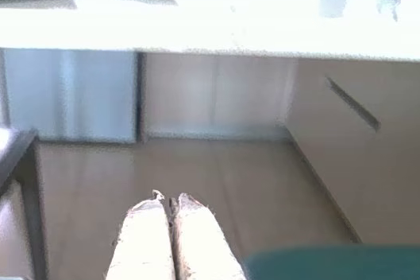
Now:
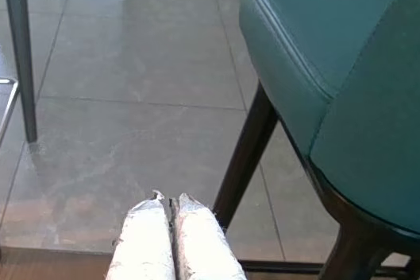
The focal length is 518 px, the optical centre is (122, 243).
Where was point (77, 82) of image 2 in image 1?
[90, 265]
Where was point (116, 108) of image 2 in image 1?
out of view
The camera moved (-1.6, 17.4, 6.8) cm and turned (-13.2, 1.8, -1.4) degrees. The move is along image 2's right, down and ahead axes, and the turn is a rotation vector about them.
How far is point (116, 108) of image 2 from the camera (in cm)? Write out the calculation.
Same point in image 1: out of view, so can't triangulate
Estimated depth: about 146.7 cm
